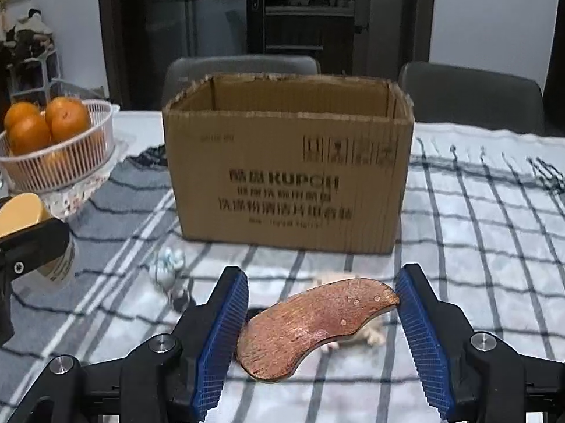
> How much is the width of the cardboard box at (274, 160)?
0.225 metres
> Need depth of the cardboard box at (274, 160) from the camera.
0.319 metres
